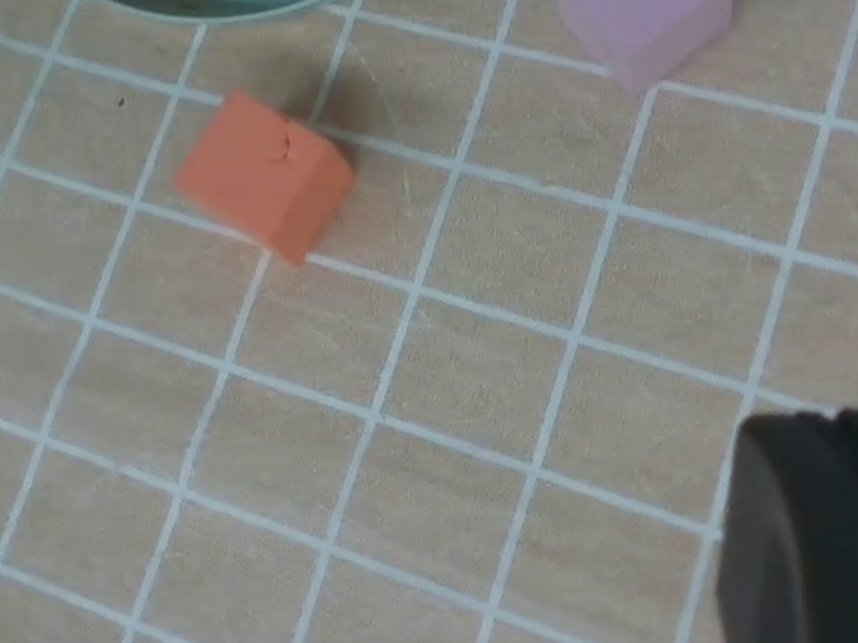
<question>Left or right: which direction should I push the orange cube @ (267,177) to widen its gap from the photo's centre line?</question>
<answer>Left</answer>
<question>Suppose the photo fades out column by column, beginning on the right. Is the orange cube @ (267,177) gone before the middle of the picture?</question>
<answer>No</answer>
